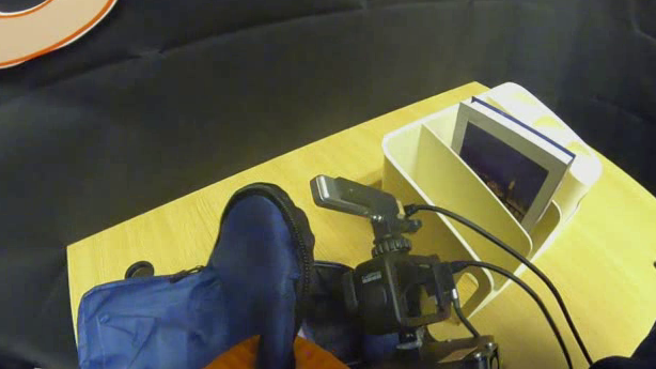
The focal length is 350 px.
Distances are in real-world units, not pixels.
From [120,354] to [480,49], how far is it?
0.995 meters

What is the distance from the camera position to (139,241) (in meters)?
0.569

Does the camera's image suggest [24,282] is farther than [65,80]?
Yes

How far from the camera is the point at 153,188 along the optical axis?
566 millimetres

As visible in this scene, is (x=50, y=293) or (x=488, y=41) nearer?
(x=50, y=293)

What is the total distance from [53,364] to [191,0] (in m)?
0.858

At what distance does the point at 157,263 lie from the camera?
53.8cm

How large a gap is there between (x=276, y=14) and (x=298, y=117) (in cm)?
24.0

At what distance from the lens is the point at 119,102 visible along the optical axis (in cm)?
40.5

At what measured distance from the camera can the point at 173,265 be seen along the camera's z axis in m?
0.535

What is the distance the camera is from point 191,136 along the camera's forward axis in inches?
20.77

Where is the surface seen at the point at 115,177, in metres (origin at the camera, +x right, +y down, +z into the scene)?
(-0.356, -0.018, 0.496)

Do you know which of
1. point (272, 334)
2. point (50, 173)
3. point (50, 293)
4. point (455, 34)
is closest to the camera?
point (272, 334)

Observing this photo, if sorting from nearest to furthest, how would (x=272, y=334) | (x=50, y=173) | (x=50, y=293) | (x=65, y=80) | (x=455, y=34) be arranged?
(x=272, y=334)
(x=65, y=80)
(x=50, y=173)
(x=50, y=293)
(x=455, y=34)

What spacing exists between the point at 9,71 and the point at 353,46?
0.543 meters

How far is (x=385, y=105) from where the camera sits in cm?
74.6

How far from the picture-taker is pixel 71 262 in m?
0.525

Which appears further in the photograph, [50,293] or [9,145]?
[50,293]

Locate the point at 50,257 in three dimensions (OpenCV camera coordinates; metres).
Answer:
(-0.554, 0.167, 0.508)

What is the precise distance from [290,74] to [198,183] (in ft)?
0.957

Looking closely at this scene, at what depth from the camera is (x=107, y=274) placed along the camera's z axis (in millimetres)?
517

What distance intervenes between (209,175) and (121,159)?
183mm

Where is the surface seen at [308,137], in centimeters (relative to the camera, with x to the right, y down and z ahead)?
(-3.8, -10.9, 69.0)
